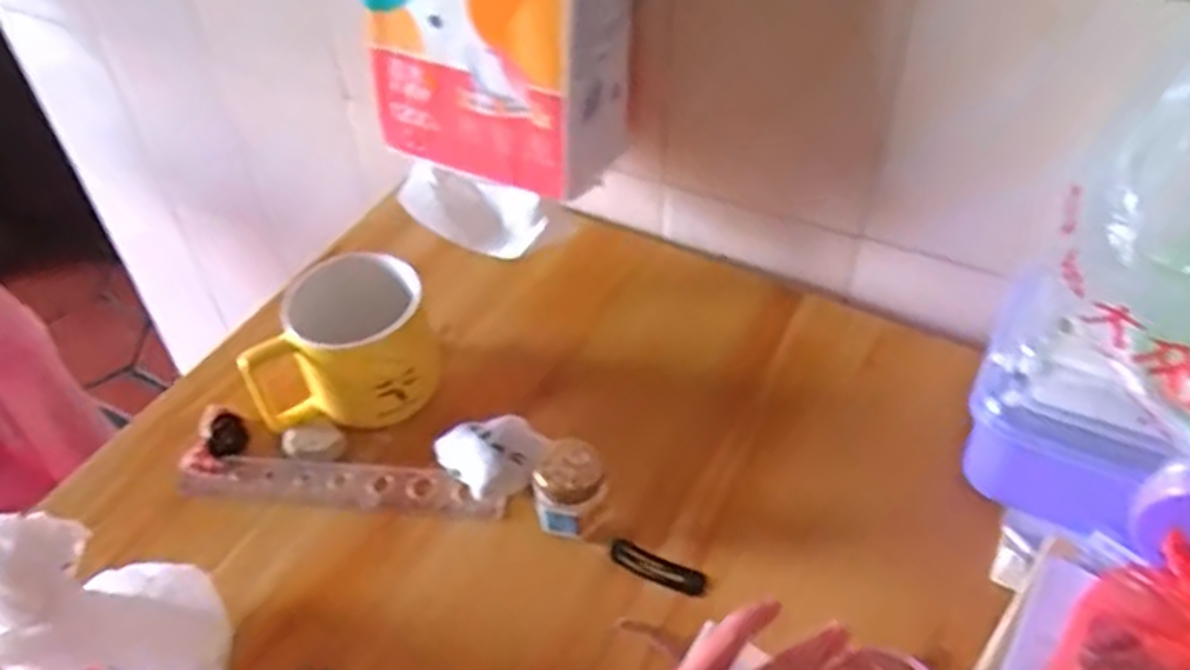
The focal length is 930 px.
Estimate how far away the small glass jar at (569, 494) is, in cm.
54.5
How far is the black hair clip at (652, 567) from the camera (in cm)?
53.9
